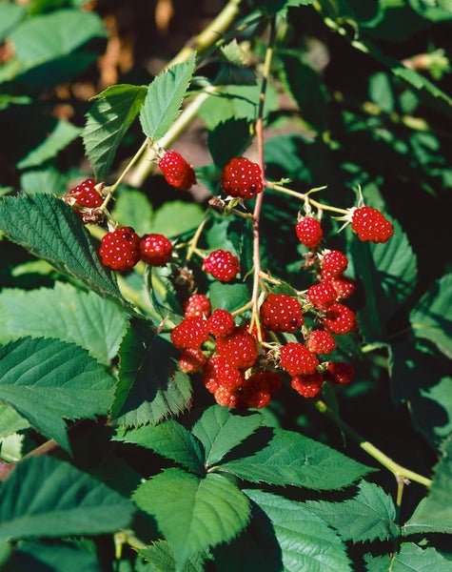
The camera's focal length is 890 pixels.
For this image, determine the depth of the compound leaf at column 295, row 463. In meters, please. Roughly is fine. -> 0.36 m
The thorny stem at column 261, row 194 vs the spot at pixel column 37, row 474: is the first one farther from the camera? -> yep
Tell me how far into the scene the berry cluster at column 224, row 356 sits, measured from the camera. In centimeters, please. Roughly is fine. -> 33 cm
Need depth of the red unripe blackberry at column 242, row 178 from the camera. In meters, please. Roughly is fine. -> 0.35 m
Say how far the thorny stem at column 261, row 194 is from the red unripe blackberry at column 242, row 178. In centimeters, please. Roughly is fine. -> 3 cm
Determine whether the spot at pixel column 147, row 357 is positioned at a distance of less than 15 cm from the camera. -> nope
